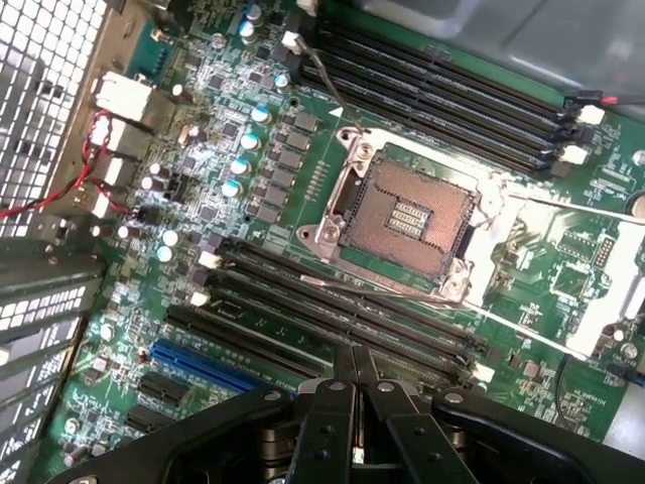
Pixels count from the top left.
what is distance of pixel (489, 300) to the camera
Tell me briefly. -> 8.3 inches.
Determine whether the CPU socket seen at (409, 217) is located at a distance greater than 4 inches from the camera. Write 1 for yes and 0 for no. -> 1
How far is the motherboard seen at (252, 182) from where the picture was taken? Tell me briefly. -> Depth: 8.4 inches.
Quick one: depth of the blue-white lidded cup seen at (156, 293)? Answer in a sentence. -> I can't tell, because I don't see any blue-white lidded cup.
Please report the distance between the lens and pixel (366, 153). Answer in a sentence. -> I'd say 8.0 inches.
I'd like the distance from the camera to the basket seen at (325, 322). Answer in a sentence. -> I'd need a view that shows the basket, and this one doesn't.
